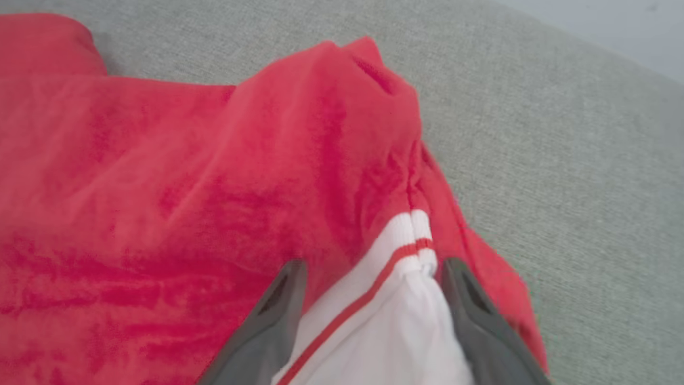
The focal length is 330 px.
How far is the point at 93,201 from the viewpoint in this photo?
0.12 meters

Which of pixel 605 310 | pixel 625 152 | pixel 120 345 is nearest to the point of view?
pixel 120 345

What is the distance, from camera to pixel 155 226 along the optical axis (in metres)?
0.12

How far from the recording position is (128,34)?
0.622ft

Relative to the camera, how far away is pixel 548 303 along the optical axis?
0.15 m

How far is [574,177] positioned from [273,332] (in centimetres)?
17.9

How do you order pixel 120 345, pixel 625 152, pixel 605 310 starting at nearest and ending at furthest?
1. pixel 120 345
2. pixel 605 310
3. pixel 625 152

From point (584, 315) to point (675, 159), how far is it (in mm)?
130

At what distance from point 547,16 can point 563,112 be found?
0.25 metres

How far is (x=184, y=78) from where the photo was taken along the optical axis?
0.18 meters

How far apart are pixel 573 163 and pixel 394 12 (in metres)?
0.14

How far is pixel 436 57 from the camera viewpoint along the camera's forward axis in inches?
7.85

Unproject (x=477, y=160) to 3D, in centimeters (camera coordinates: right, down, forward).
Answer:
(7.1, -1.7, 17.3)

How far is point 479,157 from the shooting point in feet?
0.57

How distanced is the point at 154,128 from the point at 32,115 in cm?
4.6

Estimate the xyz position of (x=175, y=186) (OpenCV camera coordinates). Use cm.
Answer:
(-6.0, -0.2, 12.4)

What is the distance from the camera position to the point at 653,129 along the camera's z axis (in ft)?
0.65

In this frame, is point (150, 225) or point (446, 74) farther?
point (446, 74)

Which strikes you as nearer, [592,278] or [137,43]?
[592,278]

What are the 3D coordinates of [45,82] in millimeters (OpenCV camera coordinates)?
(-123, -46, 144)

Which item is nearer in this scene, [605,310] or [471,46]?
[605,310]

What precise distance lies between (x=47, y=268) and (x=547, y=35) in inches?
11.56

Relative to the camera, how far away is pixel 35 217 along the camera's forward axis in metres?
0.12
